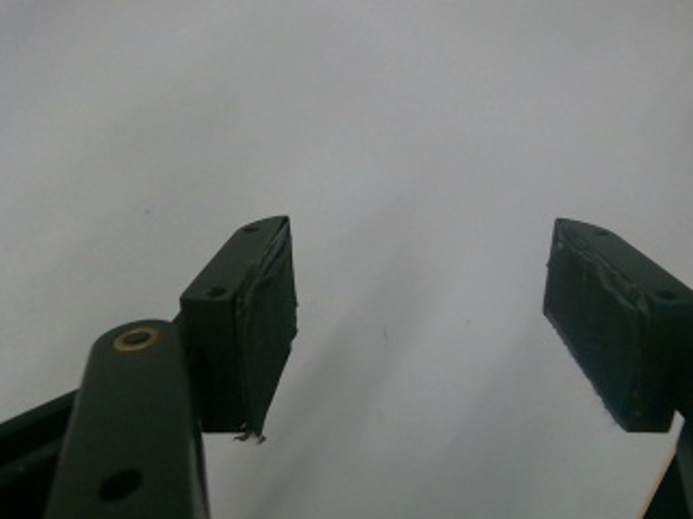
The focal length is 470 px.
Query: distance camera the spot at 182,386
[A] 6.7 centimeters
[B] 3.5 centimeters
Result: [A]
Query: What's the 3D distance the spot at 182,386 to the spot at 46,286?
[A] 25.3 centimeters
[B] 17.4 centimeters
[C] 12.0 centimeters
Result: [C]
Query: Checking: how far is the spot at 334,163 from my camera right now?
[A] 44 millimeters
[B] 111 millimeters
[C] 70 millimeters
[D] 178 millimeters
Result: [D]
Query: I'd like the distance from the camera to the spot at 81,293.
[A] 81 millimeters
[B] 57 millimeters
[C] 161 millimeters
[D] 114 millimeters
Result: [C]
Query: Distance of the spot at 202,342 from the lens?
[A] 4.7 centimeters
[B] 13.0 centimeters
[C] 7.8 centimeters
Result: [C]
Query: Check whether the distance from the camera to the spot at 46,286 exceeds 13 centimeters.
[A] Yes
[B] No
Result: [A]
